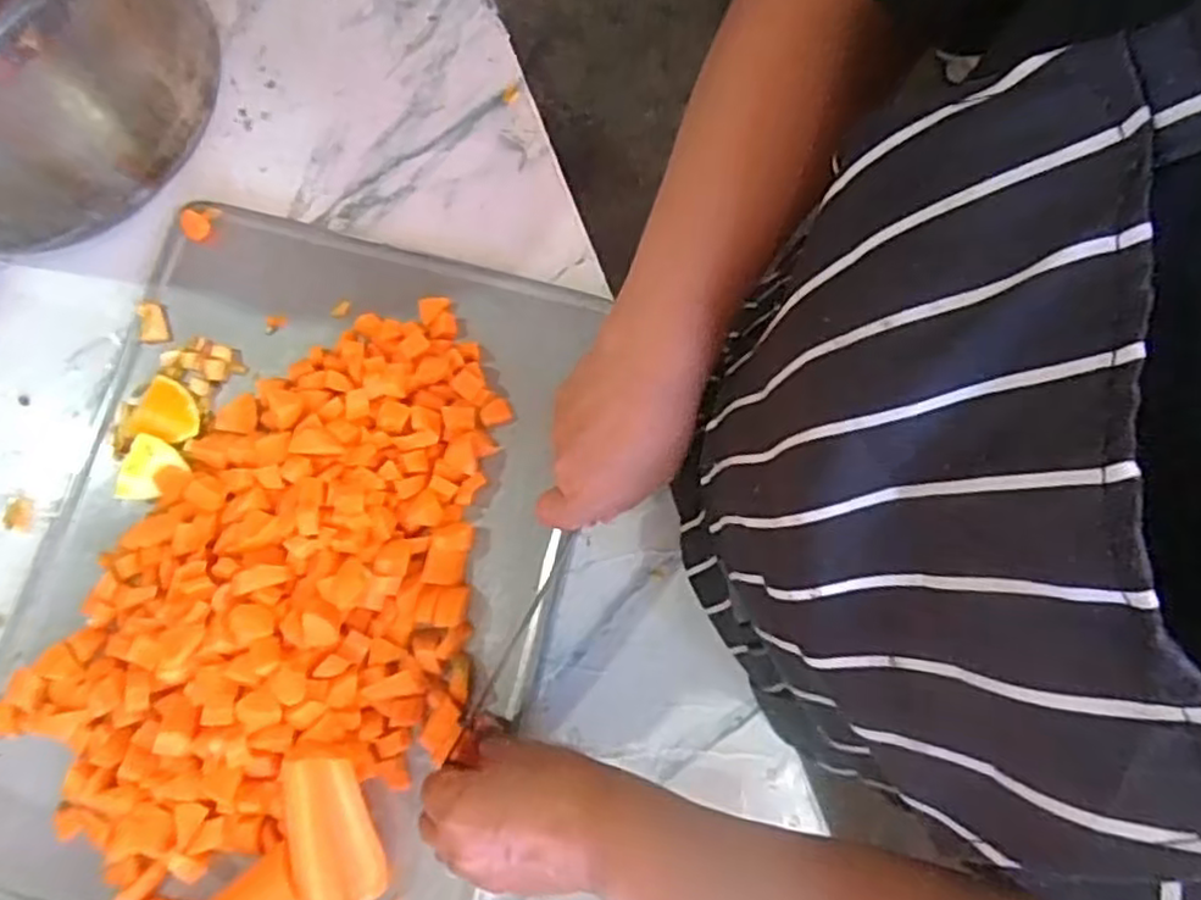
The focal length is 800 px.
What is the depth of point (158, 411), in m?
0.53
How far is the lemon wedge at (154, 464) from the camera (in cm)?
52.6
